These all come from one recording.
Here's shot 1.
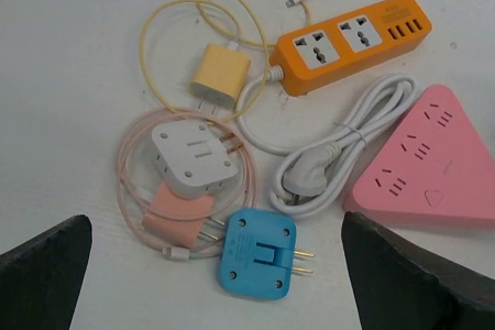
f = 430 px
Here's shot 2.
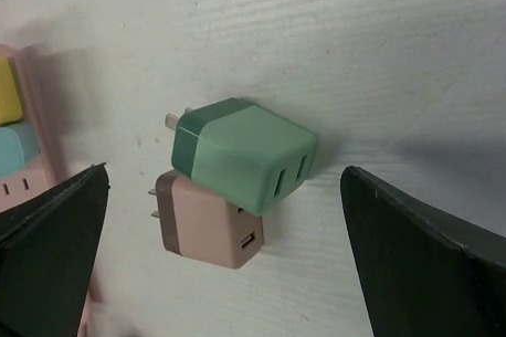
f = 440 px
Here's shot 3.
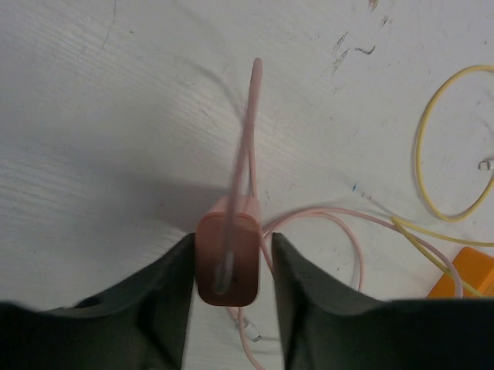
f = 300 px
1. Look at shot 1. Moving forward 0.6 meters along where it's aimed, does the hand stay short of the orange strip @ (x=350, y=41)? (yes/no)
No
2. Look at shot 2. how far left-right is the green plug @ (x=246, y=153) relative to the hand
Around 0.008 meters to the right.
